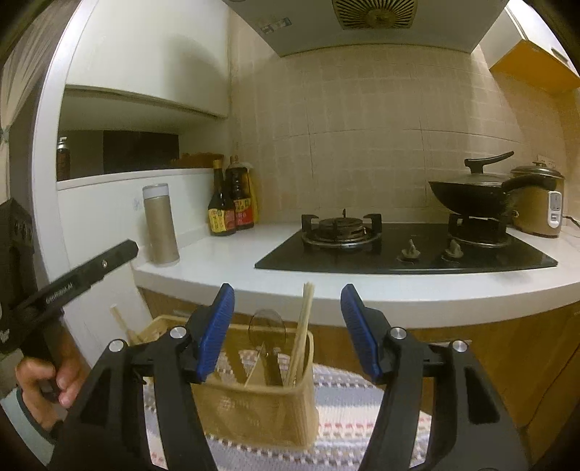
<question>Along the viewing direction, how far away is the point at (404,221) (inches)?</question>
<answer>I'd say 30.6 in.</answer>
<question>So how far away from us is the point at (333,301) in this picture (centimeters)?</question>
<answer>30.5 cm from the camera.</answer>
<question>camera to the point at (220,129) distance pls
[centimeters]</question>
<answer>Looks like 90.5 cm.</answer>
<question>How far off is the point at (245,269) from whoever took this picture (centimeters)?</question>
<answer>Its depth is about 44.4 cm.</answer>
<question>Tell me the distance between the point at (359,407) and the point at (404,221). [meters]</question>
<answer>About 0.721 m, straight-line.</answer>
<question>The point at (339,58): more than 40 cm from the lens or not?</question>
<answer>yep</answer>
